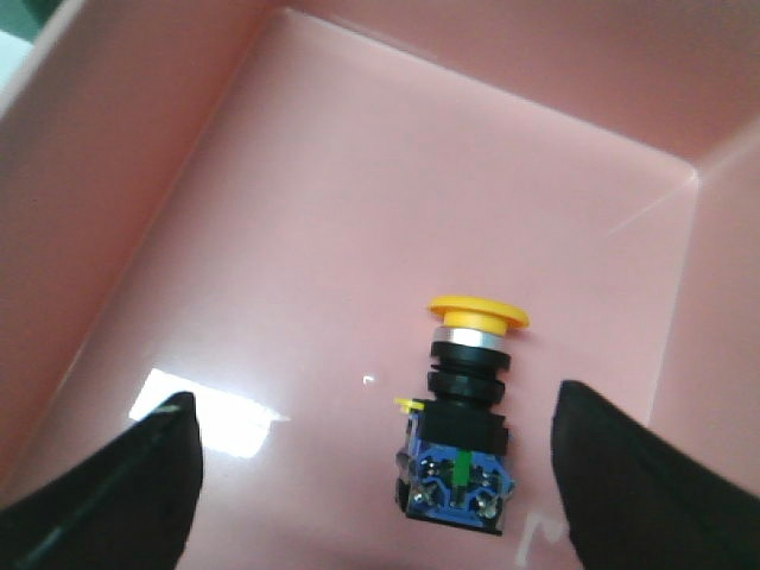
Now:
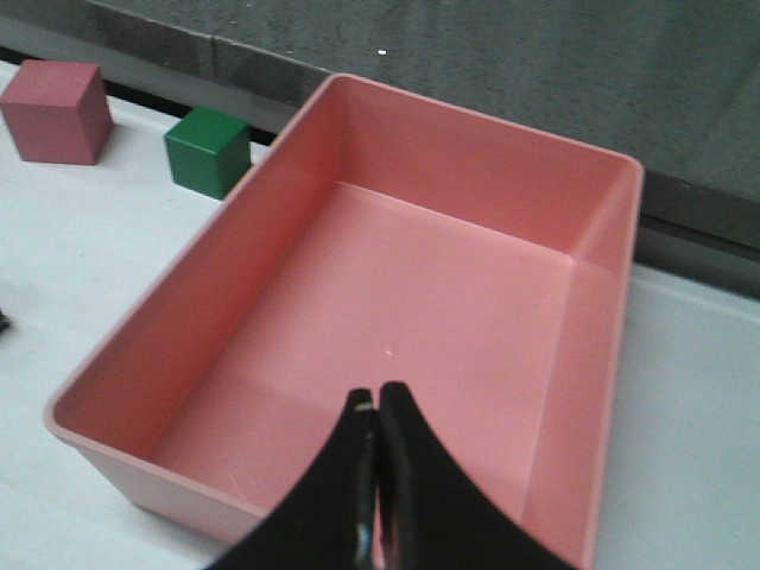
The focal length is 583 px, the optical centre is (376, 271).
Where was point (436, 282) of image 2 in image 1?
[459, 229]
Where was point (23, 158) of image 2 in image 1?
out of view
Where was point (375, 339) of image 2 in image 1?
[350, 355]
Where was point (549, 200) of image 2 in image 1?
[688, 79]
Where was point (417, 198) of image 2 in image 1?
[432, 51]
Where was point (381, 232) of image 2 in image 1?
[365, 123]
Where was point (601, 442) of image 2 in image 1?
out of view
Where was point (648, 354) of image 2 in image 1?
out of view
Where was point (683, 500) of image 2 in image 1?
out of view
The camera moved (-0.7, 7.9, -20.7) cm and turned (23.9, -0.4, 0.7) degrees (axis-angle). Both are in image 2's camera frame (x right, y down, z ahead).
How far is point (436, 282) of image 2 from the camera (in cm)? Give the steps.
Match in image 1: (459, 229)
Lens distortion: small
With the camera's turn undone = (459, 229) rotated by (-23.9, 0.4, -0.7) degrees = (469, 480)
Disparity in y = 480 − 282 = 198 px
Pixels from centre = 480 − 271 = 209 px
Depth = (focal length × move down − pixels from centre × move ahead) ÷ disparity = (583 × 7.9 − 209 × (-20.7)) ÷ 198 = (4605.7 − (-4326.3)) ÷ 198 = 8932 ÷ 198 = 45.1 cm
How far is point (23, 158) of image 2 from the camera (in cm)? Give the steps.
Match in image 1: out of view, so can't triangulate
Depth by eye ≈ 49.8 cm
